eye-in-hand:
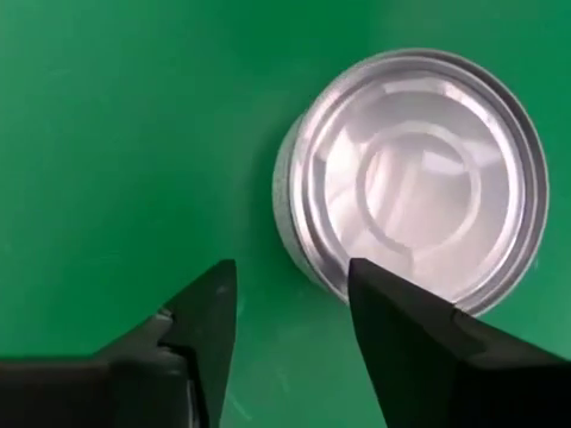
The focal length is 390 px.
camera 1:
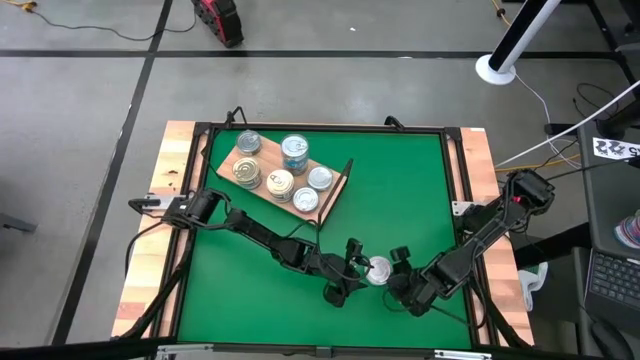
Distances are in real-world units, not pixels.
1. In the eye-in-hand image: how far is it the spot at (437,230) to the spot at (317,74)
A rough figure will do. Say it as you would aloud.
three inches
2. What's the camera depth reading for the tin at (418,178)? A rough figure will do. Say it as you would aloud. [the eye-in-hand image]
five inches
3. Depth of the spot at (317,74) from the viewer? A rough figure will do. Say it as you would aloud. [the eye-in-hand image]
six inches
